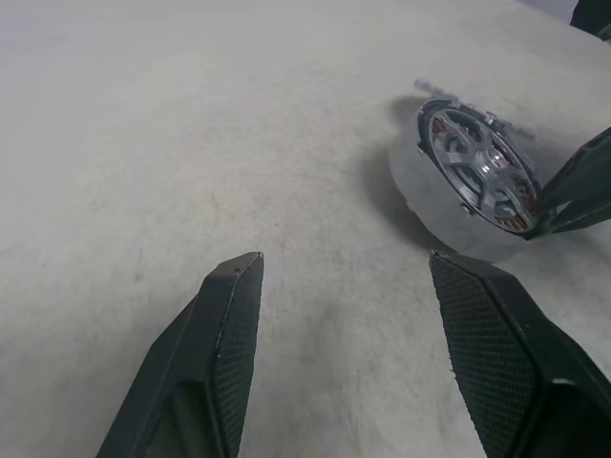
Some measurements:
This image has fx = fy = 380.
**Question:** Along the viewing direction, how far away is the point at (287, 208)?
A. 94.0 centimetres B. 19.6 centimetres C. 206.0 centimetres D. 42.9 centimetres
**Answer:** B

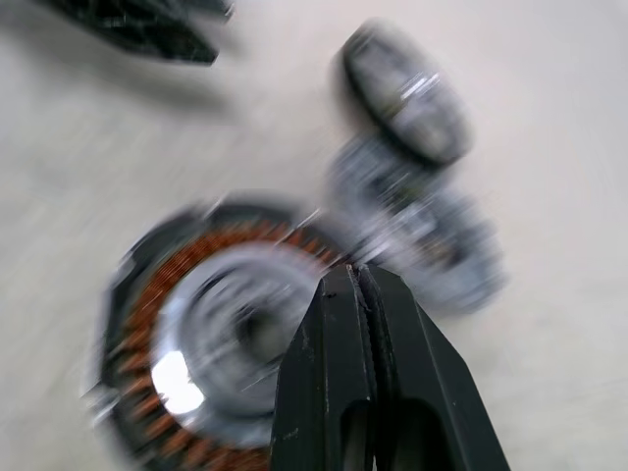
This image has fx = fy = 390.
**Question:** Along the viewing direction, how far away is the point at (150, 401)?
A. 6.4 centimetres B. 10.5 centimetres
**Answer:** B

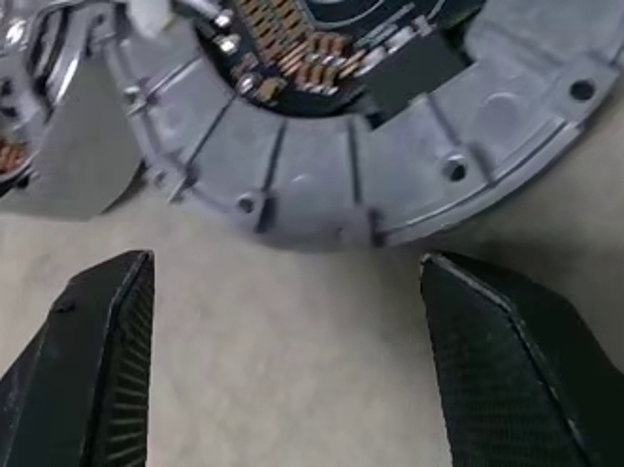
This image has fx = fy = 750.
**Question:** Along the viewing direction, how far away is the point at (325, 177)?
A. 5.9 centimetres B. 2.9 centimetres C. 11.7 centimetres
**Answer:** C

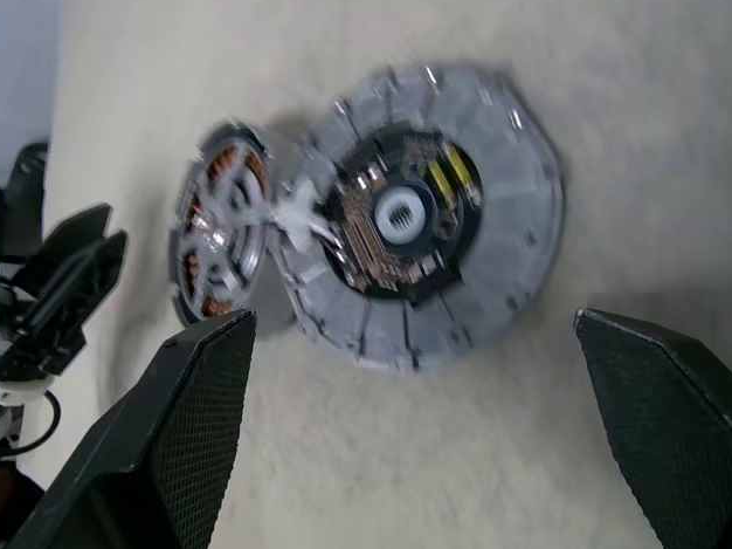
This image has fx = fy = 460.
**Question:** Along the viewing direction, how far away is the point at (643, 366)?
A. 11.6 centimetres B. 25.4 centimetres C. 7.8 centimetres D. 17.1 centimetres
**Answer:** C

